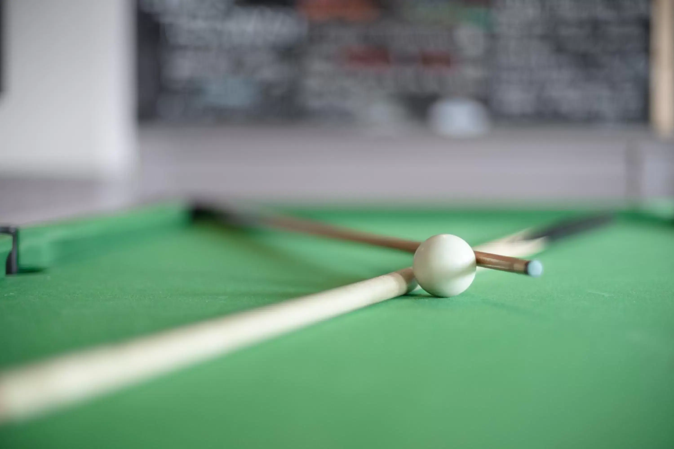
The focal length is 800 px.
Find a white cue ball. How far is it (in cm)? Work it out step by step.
Position in the image: (445, 265)
Opposite edges: (440, 233), (449, 295)
Size in pixels = √((449 - 440)² + (295 - 233)²) = 63 px
Physical size ≈ 4.8 cm
Distance from the camera = focal length × physical size / size in pixels = 800 × 4.8 / 63 = 61.0 cm
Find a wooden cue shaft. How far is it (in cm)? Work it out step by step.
Position in the image: (387, 241)
Opposite edges: (261, 217), (526, 268)
Size in pixels = √((526 - 261)² + (268 - 217)²) = 270 px
Physical size ≈ 26.5 cm
Distance from the camera = focal length × physical size / size in pixels = 800 × 26.5 / 270 = 78.5 cm
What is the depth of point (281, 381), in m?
0.470
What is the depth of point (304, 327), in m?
0.547
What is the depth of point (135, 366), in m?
0.453
